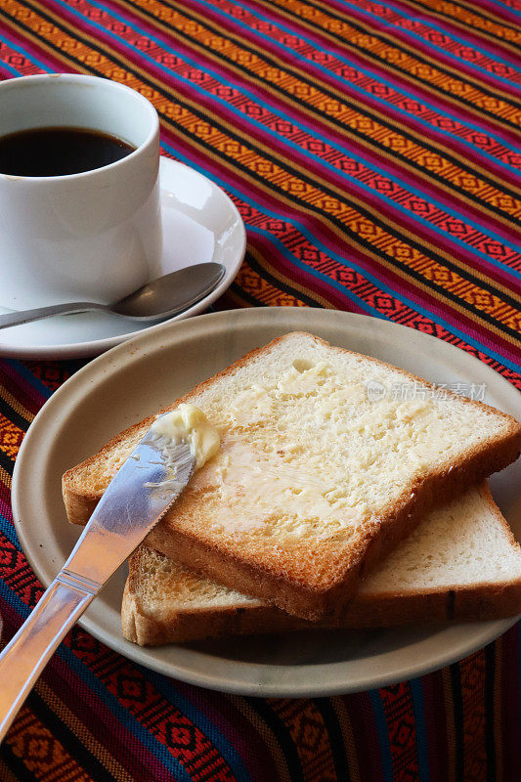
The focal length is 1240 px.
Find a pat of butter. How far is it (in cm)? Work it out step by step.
Pixel: (190, 431)
Edges: (164, 414), (217, 451)
Apparent size = √((217 − 164)² + (451 − 414)²) = 65 px
Real size ≈ 2.4 cm
Depth = focal length × real size / apparent size = 1240 × 2.4 / 65 = 45.8 cm
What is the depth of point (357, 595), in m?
0.433
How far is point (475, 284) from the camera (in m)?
0.595
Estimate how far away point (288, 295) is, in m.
0.583
